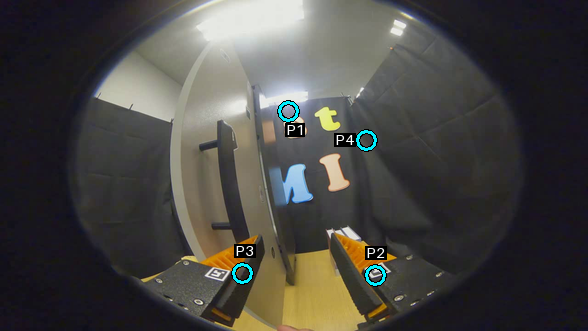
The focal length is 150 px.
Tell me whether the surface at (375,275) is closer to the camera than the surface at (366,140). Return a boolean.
True

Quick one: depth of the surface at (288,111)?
About 132.4 centimetres

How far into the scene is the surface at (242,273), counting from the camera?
About 7.4 centimetres

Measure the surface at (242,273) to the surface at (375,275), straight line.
About 8.4 centimetres

